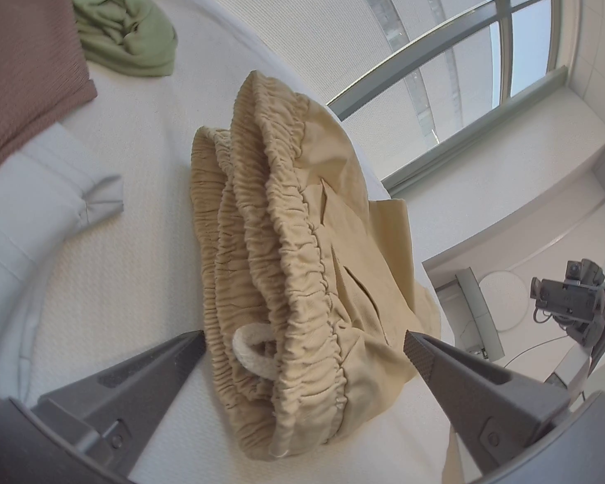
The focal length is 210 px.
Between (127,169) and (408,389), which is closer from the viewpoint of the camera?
(127,169)

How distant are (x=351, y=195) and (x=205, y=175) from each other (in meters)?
0.136

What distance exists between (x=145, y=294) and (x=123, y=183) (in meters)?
0.049

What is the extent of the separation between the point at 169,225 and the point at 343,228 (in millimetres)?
127

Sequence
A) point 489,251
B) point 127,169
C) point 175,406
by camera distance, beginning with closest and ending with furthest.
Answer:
point 175,406 < point 127,169 < point 489,251

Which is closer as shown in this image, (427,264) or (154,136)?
(154,136)

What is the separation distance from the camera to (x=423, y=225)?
1.879 m

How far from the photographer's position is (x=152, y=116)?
0.317 ft

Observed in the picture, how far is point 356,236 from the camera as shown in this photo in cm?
20.1

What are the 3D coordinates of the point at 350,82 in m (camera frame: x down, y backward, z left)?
(-1.070, -1.202, -0.328)

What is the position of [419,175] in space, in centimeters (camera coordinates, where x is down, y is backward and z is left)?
(-63.3, -186.1, -113.1)

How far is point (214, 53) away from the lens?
0.200 meters

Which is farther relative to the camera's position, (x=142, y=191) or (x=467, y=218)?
(x=467, y=218)

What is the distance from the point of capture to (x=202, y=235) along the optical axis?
0.299 feet

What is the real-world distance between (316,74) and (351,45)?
0.925 ft

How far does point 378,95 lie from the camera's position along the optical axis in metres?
1.222

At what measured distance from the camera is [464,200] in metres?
1.665

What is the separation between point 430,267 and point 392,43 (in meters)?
2.119

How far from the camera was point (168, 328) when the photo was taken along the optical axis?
0.067 meters

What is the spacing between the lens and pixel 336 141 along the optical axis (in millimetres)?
132

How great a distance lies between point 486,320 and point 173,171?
2.670 meters

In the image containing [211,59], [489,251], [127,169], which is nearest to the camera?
[127,169]

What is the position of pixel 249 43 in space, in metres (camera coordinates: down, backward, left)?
(-0.504, -0.407, 0.135)
